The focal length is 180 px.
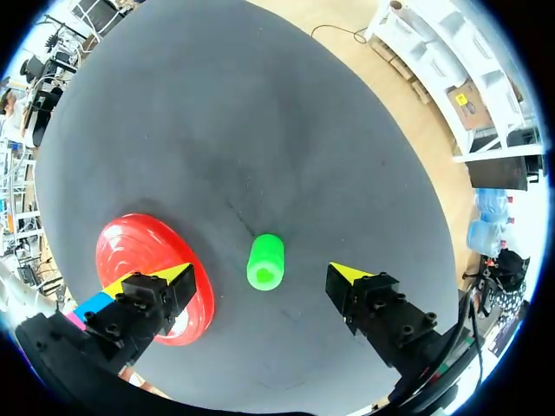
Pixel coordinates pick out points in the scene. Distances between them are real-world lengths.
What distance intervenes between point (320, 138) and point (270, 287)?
4.91 inches

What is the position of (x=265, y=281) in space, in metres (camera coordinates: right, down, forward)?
(-0.001, 0.049, 0.107)

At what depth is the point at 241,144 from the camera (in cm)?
15.3

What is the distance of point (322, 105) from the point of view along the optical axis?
0.475ft

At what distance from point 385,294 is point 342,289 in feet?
0.087

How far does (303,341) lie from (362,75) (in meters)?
0.311

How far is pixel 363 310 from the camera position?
0.204 ft

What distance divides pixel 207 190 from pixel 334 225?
11.6cm

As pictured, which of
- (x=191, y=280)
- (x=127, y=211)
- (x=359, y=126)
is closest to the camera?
(x=191, y=280)

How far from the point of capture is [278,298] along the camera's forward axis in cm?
16.1

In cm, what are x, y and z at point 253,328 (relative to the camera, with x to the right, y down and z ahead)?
(-1.5, 13.6, 16.5)

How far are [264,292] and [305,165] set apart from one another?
12.3cm

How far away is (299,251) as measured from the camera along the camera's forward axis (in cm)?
15.6

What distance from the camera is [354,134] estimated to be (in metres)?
0.145

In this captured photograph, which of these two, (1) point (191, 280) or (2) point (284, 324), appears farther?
(2) point (284, 324)

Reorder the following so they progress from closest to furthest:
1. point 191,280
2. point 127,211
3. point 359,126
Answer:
point 191,280 < point 359,126 < point 127,211

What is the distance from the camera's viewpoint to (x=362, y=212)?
150mm

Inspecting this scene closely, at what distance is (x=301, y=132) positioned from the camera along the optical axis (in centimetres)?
14.8

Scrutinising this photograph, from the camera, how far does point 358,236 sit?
152mm

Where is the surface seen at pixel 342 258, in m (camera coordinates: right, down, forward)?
(0.070, 0.052, 0.154)

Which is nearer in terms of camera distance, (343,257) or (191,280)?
(191,280)

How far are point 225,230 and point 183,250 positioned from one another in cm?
4.7
